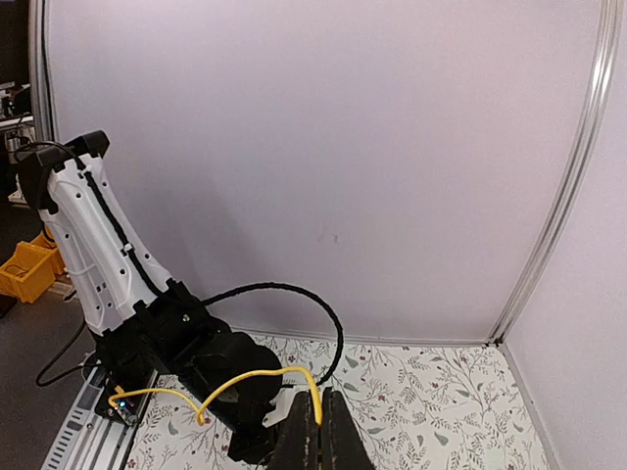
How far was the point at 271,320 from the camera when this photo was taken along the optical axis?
2.342 feet

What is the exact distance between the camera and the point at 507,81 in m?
0.448

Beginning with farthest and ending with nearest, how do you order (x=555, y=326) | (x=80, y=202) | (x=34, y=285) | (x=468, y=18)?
(x=34, y=285)
(x=555, y=326)
(x=468, y=18)
(x=80, y=202)

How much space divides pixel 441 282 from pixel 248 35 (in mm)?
577

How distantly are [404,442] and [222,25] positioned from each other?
71.9 centimetres

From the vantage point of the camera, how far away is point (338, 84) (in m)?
0.475

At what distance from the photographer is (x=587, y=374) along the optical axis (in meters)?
0.410

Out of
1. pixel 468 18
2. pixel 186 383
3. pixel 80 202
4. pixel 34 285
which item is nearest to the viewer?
pixel 80 202

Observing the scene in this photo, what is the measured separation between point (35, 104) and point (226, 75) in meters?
0.396

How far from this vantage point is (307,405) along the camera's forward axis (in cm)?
8.1

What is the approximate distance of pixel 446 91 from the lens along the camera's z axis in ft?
1.533

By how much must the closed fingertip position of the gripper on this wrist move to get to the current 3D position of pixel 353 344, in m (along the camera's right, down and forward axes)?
(0.076, 0.172, 0.554)

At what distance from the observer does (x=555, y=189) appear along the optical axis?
535mm

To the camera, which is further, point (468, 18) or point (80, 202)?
point (468, 18)

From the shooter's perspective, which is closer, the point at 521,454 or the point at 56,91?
the point at 521,454

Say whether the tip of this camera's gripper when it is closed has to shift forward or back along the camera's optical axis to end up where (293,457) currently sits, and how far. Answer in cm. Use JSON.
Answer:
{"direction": "back", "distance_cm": 3.3}

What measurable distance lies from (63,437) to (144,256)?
0.377 meters

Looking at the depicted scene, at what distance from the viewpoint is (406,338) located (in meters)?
0.724

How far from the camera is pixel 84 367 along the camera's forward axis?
482 millimetres

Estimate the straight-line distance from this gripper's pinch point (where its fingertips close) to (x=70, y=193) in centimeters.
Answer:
32.6

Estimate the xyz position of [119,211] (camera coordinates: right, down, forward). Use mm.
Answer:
(-209, -22, 314)

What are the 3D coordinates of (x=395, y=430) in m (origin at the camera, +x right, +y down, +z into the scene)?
(0.133, 0.328, 0.478)

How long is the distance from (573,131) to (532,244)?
247 millimetres

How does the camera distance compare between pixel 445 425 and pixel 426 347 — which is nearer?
pixel 445 425

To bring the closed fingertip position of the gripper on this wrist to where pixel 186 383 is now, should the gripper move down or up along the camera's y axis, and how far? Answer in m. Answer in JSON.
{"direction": "down", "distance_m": 0.108}

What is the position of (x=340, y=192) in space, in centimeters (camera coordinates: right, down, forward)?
(4.3, -6.9, 56.3)

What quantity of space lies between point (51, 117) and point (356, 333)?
0.791 metres
